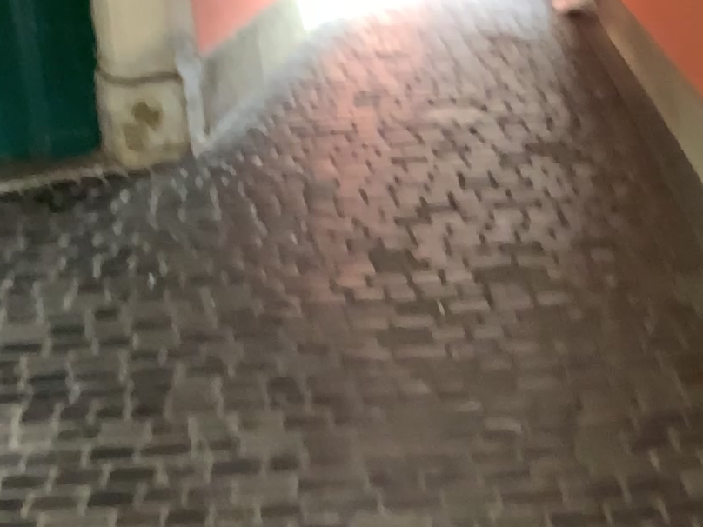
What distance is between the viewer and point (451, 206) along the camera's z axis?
14.0 feet

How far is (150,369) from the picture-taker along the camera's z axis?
11.0 feet

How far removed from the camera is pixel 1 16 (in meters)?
4.68

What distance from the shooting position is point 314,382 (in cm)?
324

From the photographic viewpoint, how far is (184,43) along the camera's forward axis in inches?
187

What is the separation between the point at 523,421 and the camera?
2985 mm

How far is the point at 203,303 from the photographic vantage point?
3.71 meters

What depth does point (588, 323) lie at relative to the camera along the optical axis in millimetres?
3445

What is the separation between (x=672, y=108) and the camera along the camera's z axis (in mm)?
4744
